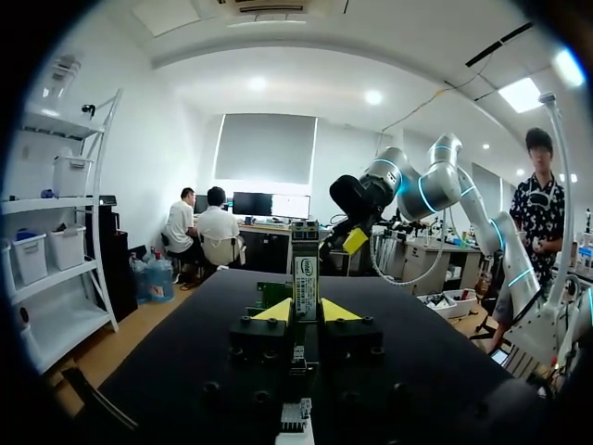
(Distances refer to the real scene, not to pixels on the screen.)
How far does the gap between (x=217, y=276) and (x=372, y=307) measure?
508 mm

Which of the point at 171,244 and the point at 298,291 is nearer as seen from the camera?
the point at 298,291

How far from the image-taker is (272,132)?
9.609 feet

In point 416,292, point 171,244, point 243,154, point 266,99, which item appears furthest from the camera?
point 243,154

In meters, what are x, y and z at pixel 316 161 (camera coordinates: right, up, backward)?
(0.173, 1.044, -3.007)

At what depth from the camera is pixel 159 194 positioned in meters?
2.04

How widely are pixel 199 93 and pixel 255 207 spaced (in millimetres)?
2034

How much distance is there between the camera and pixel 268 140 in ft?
9.65

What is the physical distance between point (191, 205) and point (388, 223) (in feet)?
8.35

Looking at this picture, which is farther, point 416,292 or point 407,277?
point 407,277

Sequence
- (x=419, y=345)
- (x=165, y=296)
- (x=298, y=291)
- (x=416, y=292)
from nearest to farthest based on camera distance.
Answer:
(x=298, y=291) → (x=419, y=345) → (x=165, y=296) → (x=416, y=292)

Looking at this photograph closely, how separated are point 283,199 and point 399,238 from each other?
1.72 m

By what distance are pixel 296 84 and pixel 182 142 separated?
1.88 meters

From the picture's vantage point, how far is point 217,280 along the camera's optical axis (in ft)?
1.91

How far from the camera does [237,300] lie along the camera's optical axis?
471 mm

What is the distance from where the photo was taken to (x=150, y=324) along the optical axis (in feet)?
3.53

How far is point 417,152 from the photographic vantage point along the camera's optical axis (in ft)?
9.39

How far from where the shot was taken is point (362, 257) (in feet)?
9.71

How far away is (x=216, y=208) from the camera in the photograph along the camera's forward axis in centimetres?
200.3

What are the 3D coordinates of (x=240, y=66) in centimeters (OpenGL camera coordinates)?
(-77.8, 191.7, -164.1)

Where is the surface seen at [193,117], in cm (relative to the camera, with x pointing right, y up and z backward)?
(-184.6, 180.0, -244.1)

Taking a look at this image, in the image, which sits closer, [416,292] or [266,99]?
[416,292]

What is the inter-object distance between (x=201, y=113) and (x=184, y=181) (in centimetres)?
126.8
